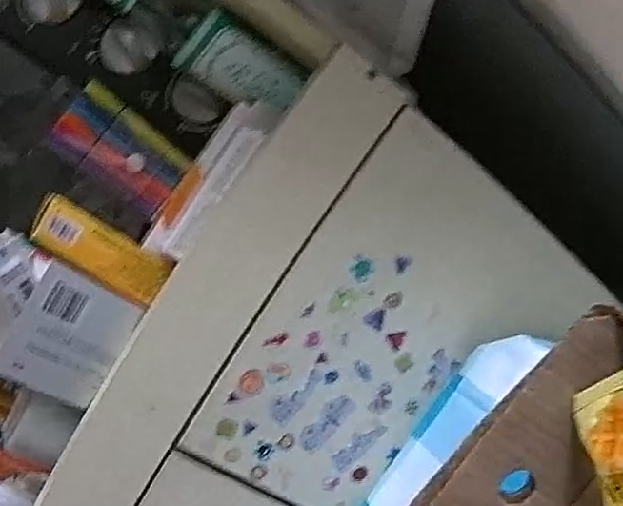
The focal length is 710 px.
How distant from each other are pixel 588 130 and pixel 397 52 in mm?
146

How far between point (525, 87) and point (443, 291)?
158 millimetres

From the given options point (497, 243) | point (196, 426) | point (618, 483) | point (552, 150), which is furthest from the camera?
point (552, 150)

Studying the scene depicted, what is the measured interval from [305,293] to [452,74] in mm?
208

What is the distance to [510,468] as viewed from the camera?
31.0 centimetres

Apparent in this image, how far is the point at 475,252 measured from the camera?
471mm

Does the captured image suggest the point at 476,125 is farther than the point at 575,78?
Yes

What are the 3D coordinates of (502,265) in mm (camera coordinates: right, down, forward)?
(131, 7, 480)

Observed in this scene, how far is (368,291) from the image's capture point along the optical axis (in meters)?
0.450

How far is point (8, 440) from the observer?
0.412 metres

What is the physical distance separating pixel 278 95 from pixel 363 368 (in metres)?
0.184

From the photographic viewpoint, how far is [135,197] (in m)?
0.467

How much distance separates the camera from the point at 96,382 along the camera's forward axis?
0.413 metres

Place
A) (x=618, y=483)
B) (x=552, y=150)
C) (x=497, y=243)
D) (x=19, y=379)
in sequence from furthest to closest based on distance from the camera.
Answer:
(x=552, y=150) > (x=497, y=243) > (x=19, y=379) > (x=618, y=483)

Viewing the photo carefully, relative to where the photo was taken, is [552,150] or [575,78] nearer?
[575,78]

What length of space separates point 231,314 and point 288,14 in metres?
0.187

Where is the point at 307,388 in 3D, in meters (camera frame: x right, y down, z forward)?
(-0.003, 0.086, 0.446)

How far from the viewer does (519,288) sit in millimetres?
488

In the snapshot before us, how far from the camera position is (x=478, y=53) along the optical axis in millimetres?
475

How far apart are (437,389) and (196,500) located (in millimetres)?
180

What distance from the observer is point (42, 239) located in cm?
40.5

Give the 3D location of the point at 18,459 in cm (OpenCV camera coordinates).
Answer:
(-18.9, 12.4, 41.2)

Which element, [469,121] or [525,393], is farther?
[469,121]
